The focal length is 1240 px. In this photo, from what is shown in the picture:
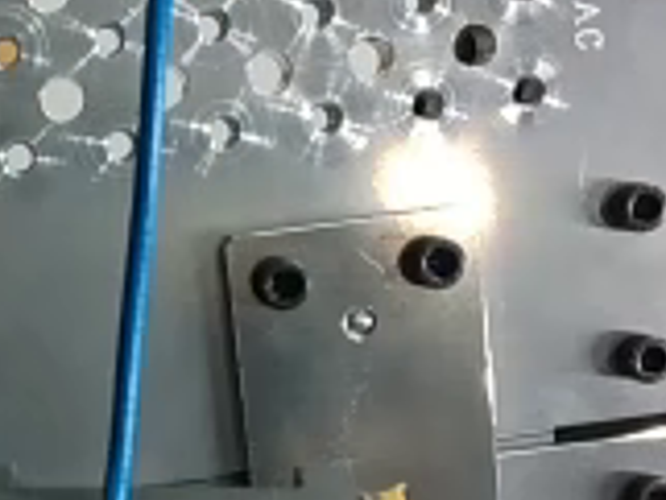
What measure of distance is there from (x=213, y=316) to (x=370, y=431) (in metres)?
0.039

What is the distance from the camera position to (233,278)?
242 mm

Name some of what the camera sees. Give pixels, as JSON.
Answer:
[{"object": "cable", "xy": [138, 254]}]

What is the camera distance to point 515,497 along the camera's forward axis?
26.2cm

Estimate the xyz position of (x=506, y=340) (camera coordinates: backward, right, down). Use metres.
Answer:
(-0.260, 0.035, 0.019)

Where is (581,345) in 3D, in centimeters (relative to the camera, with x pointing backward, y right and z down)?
(-26.4, 5.0, 2.0)

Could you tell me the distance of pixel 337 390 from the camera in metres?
0.247

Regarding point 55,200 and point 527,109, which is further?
point 527,109

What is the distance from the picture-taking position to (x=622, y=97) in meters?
0.261

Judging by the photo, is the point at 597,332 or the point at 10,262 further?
the point at 597,332

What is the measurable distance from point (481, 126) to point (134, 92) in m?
0.068

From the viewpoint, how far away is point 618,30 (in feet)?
0.852

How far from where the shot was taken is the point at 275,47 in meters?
0.244

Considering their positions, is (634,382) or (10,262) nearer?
(10,262)

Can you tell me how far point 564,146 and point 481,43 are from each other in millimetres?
26

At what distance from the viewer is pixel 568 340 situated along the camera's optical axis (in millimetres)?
263

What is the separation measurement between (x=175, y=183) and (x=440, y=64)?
2.21 inches

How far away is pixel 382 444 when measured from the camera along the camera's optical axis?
0.820 feet
